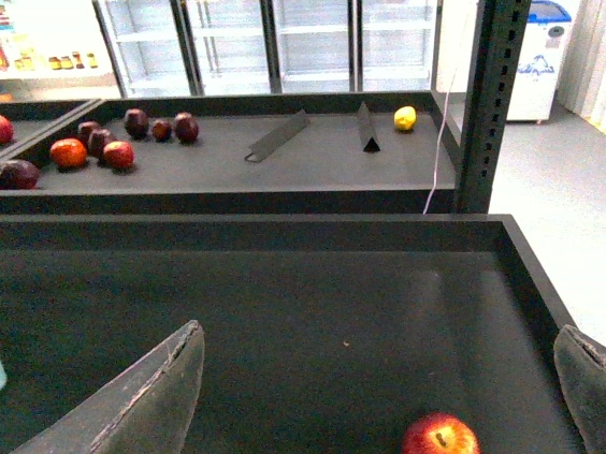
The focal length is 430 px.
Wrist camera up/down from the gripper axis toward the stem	down
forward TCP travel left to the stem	19.6 centimetres
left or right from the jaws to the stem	right
